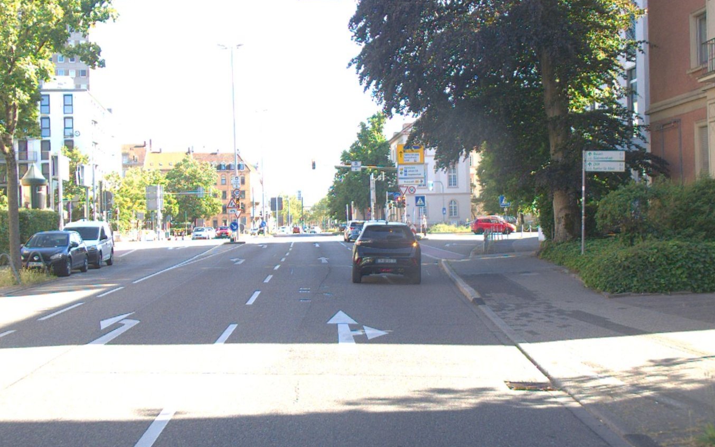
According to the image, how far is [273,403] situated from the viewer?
24.2ft

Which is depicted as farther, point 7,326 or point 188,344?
point 7,326

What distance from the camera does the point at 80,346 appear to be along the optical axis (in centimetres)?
1084

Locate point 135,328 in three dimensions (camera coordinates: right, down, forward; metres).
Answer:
(-3.29, 1.49, 12.55)

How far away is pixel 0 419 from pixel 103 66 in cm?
2276

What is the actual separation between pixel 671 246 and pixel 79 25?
53.0 ft

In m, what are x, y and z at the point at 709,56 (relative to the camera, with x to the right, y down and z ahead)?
(10.47, -4.73, 25.72)

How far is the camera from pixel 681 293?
16399mm

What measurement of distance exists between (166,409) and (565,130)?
976 inches

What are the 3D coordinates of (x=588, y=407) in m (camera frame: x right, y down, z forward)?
(1.99, 1.51, 7.43)

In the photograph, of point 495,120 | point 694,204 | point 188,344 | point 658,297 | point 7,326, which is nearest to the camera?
point 188,344

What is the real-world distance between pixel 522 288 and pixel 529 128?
13.1m

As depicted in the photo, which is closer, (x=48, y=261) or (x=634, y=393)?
(x=634, y=393)

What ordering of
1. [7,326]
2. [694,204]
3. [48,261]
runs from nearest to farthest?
[7,326], [694,204], [48,261]

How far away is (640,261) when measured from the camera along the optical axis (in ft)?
56.4

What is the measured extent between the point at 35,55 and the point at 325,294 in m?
11.7

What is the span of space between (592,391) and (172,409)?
3.85 meters

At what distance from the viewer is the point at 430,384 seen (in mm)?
8376

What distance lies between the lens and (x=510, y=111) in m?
30.6

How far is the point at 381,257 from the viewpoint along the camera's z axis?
21075mm

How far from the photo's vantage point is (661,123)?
1201 inches

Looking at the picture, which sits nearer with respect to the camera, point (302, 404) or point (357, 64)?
point (302, 404)

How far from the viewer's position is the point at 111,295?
61.7ft
